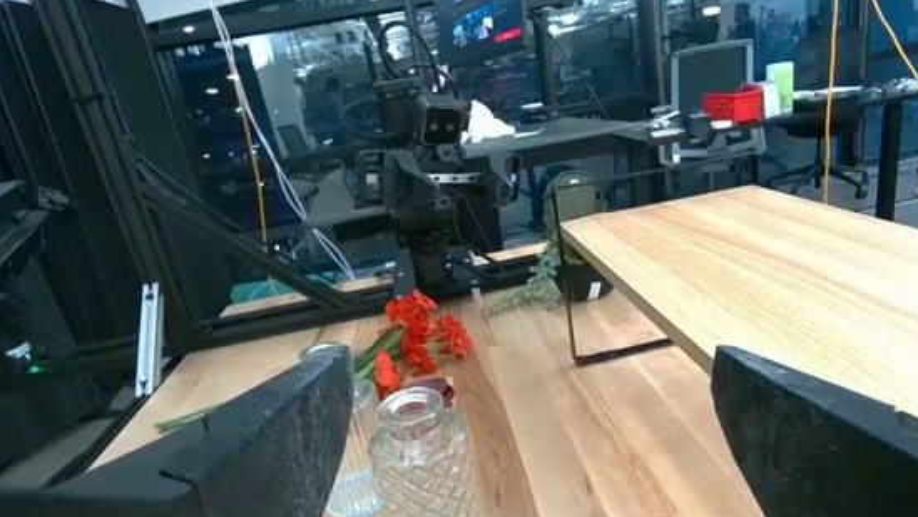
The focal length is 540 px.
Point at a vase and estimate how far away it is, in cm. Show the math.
Location: (422, 454)
Endpoints: (383, 497), (474, 474)
Size in pixels = √((474 − 383)² + (497 − 474)²) = 94 px
True size ≈ 4.9 cm
Depth = focal length × true size / size in pixels = 540 × 4.9 / 94 = 28.1 cm
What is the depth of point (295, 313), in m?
0.794
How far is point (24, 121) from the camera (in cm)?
217.1
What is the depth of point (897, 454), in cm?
6.4
